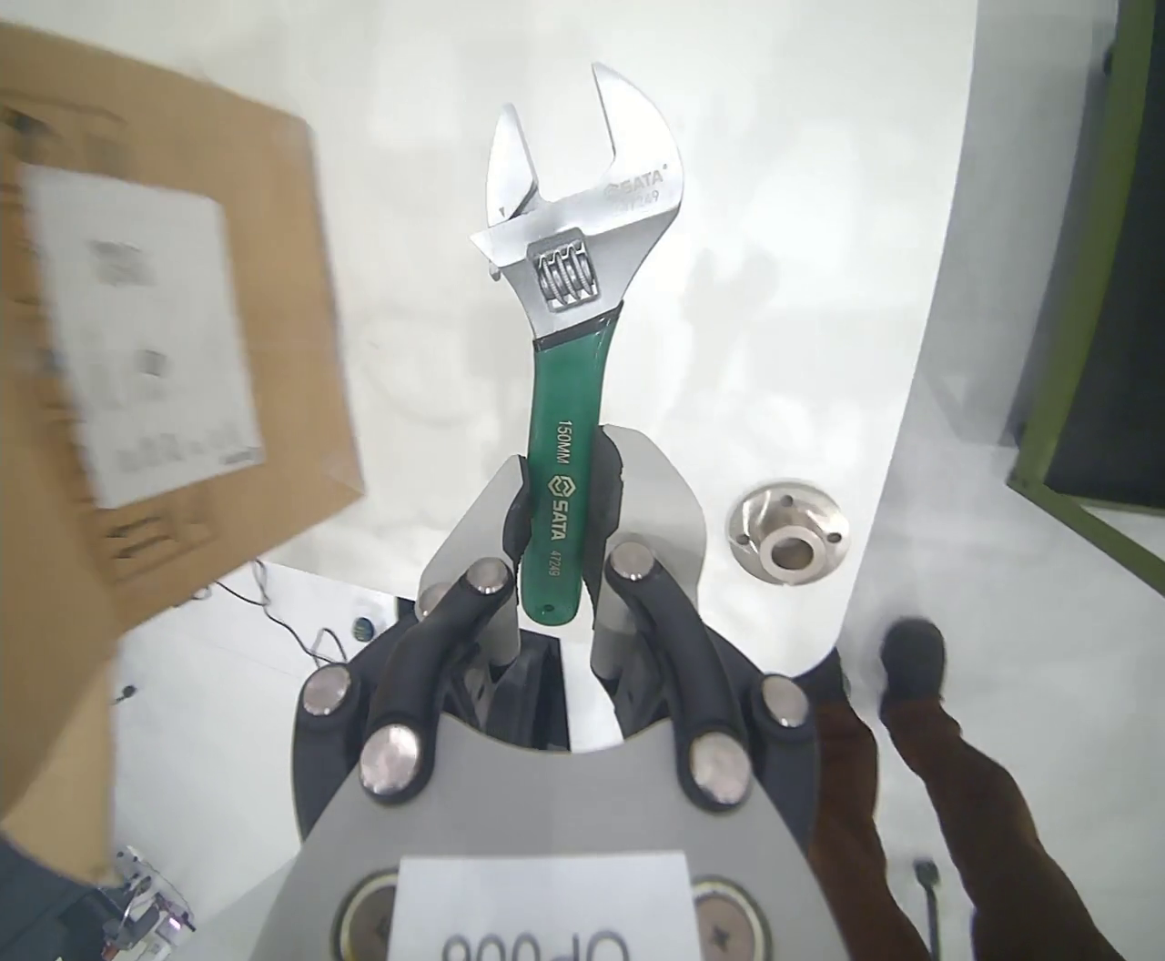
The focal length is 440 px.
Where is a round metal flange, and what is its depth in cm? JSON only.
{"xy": [786, 545], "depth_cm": 21.0}
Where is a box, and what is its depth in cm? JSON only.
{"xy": [136, 362], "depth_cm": 17.2}
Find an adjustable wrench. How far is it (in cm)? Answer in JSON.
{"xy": [570, 300], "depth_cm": 10.3}
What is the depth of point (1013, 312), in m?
0.62
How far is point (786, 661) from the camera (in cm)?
24.9
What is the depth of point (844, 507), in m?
0.21
